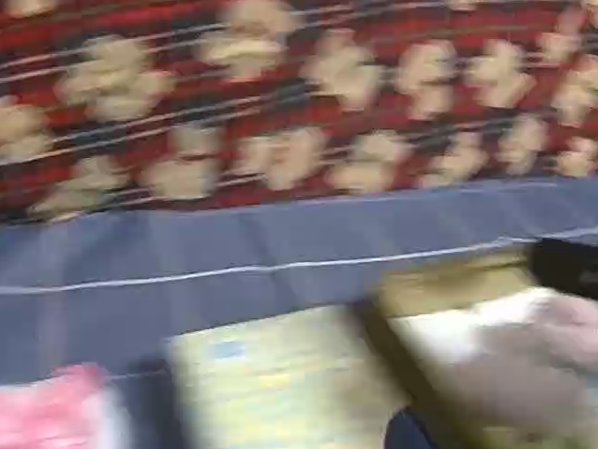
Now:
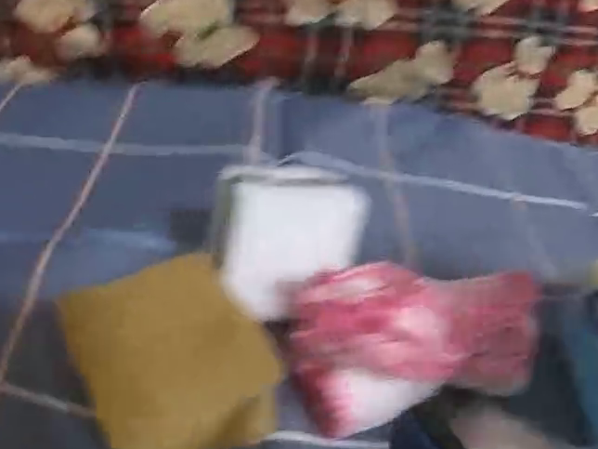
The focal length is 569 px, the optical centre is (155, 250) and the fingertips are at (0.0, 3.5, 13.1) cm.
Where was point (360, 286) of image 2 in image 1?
out of view
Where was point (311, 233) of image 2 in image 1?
out of view
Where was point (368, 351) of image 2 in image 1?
out of view
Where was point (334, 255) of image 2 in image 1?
out of view
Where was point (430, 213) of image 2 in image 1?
[83, 314]
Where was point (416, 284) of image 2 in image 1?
out of view
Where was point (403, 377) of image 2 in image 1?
out of view
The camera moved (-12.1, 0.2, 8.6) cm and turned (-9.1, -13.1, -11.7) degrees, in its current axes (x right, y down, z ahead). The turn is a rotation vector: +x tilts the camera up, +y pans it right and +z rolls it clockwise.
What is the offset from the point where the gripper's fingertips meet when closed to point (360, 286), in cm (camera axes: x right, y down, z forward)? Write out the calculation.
Same point in image 1: out of view, so can't triangulate
Depth by eye ≈ 17.6 cm
Right of the camera ≈ 6.7 cm
Down from the camera ≈ 1.2 cm
From the fingertips = (right, down, depth) - fingertips = (6.7, 1.2, 17.6) - (0.0, 3.5, 13.1) = (6.7, -2.3, 4.5) cm
Between the fingers? no
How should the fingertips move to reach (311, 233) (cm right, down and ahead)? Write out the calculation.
Same point in image 1: out of view, so can't triangulate
Depth by eye ≈ 19.6 cm
Right of the camera = (x - centre x) · depth / focal length = (311 - 155) · 19.6 / 569 = 5.4 cm
Down from the camera = (y - centre y) · depth / focal length = (233 - 250) · 19.6 / 569 = -0.6 cm
From the fingertips = (right, down, depth) - fingertips = (5.4, -0.6, 19.6) - (0.0, 3.5, 13.1) = (5.4, -4.1, 6.5) cm
Between the fingers? no
